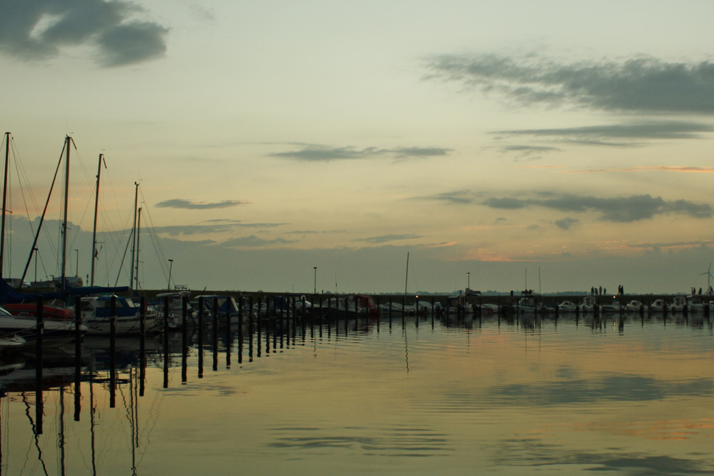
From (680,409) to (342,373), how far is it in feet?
52.2

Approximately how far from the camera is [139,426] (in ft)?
73.1

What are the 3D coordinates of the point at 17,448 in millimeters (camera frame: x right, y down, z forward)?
(-7399, 4614, 19218)

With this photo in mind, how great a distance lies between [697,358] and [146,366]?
93.5ft

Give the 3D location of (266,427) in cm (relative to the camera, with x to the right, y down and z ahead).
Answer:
(-234, 491, 2228)

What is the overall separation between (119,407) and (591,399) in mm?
14843

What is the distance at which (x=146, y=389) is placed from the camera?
1201 inches

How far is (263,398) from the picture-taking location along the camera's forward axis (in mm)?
28303

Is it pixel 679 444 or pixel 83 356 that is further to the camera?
pixel 83 356

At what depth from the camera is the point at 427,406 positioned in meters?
26.3

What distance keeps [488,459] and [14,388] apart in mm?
18732

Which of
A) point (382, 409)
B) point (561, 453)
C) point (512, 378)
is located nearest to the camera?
point (561, 453)

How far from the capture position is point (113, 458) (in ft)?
59.6

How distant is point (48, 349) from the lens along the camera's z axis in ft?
154

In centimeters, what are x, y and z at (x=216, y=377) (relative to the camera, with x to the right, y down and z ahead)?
(-575, 575, 3555)

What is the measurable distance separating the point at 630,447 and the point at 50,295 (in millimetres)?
47229

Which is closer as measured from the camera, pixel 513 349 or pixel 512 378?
pixel 512 378

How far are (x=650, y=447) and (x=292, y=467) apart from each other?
812 centimetres

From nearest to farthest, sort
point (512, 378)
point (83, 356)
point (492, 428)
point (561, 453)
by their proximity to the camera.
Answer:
point (561, 453)
point (492, 428)
point (512, 378)
point (83, 356)

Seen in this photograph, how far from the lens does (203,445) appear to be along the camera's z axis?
64.6 feet

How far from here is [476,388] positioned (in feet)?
102

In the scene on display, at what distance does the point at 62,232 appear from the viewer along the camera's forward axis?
65.2 metres
